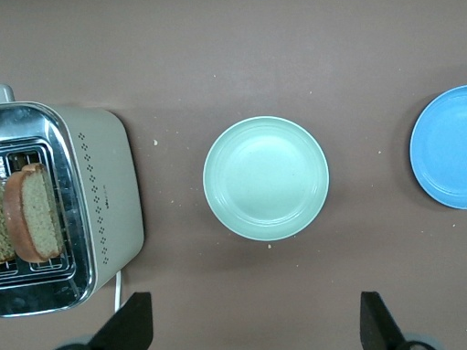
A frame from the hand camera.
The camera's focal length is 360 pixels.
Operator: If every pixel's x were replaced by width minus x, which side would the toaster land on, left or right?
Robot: right
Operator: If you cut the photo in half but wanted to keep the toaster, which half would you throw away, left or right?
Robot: right
